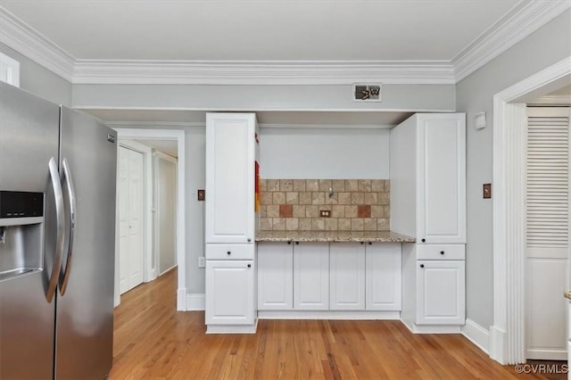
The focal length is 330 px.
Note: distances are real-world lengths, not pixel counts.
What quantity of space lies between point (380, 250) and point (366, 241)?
37 centimetres

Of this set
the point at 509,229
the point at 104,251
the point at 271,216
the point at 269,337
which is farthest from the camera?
the point at 271,216

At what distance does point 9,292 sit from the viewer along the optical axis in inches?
56.6

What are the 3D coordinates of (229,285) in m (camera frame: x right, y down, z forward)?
(-0.51, 0.88, 3.04)

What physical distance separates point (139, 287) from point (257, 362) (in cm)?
288

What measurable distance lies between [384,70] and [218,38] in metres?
1.56

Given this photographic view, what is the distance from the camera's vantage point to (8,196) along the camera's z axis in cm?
141

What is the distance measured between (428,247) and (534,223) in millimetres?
826

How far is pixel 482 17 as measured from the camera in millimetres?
2328

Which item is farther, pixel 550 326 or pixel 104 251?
pixel 550 326

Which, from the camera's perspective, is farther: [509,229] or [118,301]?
[118,301]

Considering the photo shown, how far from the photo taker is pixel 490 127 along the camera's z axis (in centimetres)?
268

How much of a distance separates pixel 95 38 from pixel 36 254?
1.89 metres

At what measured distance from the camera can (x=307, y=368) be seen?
243 cm

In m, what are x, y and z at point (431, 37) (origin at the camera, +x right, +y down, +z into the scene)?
(1.16, -1.21, 2.62)

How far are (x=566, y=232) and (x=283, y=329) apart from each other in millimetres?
2473

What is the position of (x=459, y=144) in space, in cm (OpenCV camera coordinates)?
(160, -42, 303)

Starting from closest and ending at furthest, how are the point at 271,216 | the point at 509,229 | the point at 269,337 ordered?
the point at 509,229
the point at 269,337
the point at 271,216

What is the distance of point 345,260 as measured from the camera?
11.1 feet

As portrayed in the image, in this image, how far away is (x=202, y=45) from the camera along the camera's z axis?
276cm

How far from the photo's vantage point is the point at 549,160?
258 cm

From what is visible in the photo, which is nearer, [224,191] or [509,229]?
[509,229]

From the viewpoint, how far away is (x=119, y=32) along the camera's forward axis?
8.36 ft
